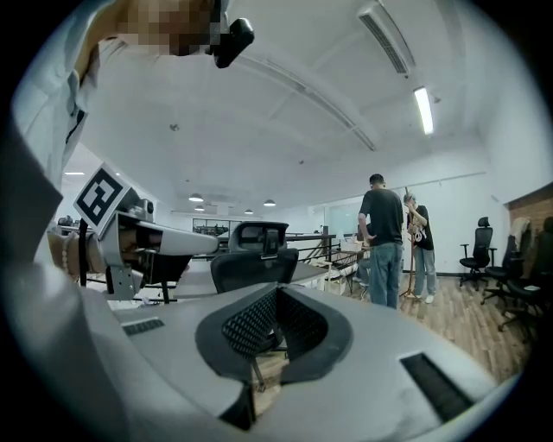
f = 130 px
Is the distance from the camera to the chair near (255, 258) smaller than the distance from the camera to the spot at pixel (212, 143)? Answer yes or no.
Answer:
Yes
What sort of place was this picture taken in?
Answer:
It looks like an indoor office or workshop space with white walls and ceiling lights.
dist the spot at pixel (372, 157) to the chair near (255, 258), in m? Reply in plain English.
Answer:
Around 4.00 m.
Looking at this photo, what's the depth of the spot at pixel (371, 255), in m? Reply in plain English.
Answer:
Close to 1.18 m.
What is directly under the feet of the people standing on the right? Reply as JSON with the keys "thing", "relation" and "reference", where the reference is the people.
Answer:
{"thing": "wood-look floor", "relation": "under", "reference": "standing people"}
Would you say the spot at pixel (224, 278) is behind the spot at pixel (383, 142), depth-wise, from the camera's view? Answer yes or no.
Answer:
No
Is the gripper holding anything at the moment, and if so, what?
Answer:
Nothing that can be seen
